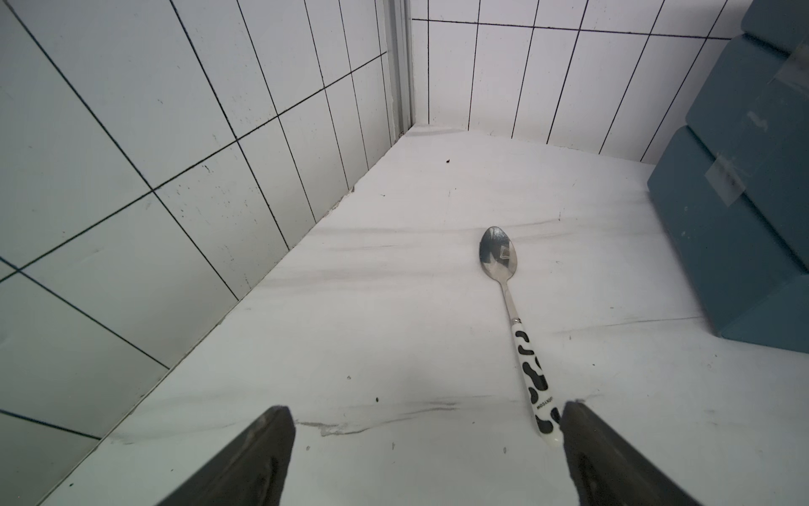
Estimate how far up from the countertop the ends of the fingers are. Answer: The drop is 4 in.
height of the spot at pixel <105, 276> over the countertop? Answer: It's 2 in up.
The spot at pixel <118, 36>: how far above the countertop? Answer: It's 7 in up.
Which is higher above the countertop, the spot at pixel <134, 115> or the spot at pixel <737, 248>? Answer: The spot at pixel <134, 115> is higher.
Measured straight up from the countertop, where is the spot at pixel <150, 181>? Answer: Its height is 4 in.
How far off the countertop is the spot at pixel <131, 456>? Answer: Its height is 0 in.
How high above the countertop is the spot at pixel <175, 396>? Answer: It's 0 in up.
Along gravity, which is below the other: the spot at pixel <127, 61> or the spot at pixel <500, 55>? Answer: It's the spot at pixel <500, 55>.
